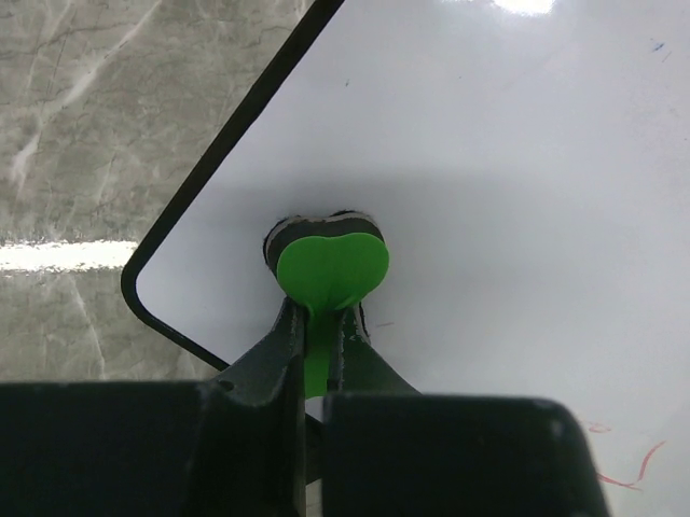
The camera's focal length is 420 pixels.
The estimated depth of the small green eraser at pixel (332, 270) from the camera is 12.6 centimeters.
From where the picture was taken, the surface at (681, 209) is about 18.5 centimeters away.
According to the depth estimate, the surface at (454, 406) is 3.5 centimeters from the camera.
